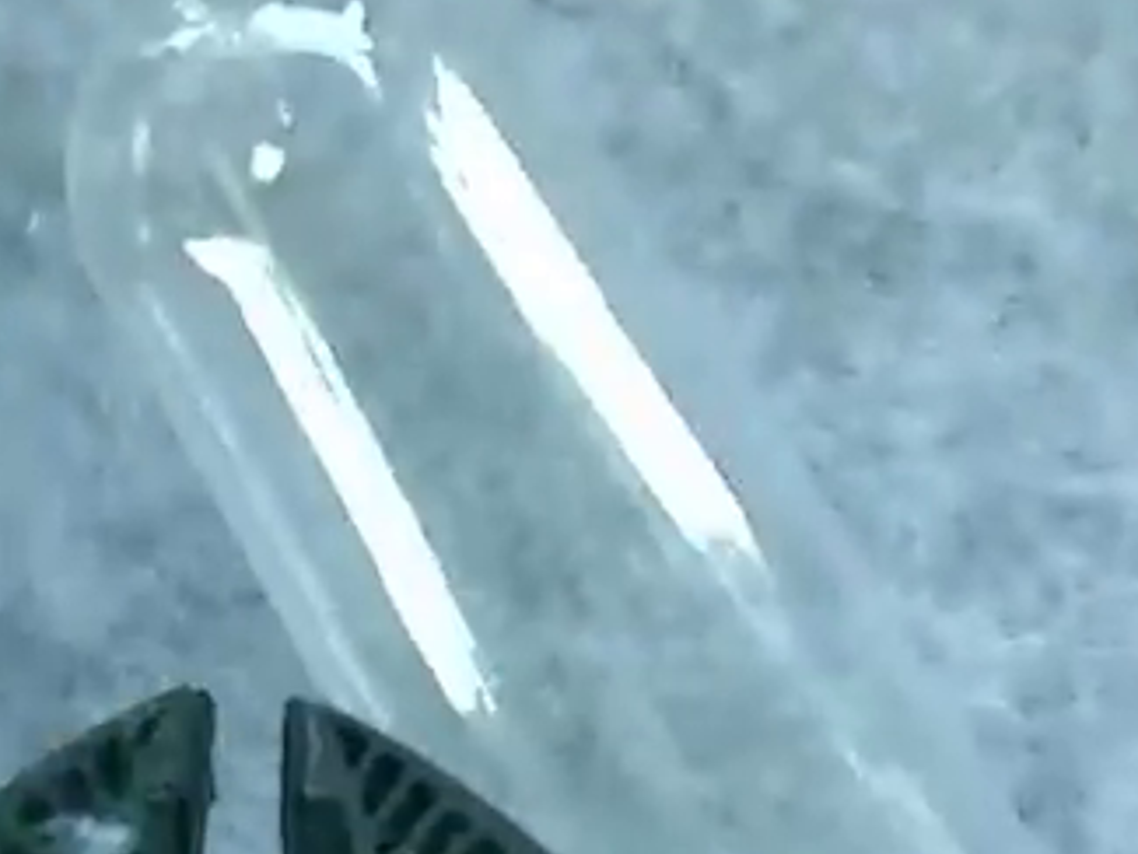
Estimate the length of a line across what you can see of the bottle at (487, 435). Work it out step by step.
Physical size ~ 4.3 cm
Opposite edges: (281, 612), (619, 323)
Apparent size = sqrt((619 - 281)**2 + (612 - 323)**2) = 445 px
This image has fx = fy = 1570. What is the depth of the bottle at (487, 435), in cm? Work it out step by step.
Depth = focal length * physical size / apparent size = 1570 * 4.3 / 445 = 15.2 cm
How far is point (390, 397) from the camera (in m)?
0.15
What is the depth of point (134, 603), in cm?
14.2
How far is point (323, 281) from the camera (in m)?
0.15
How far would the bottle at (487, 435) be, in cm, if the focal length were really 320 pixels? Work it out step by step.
Depth = focal length * physical size / apparent size = 320 * 4.3 / 445 = 3.1 cm
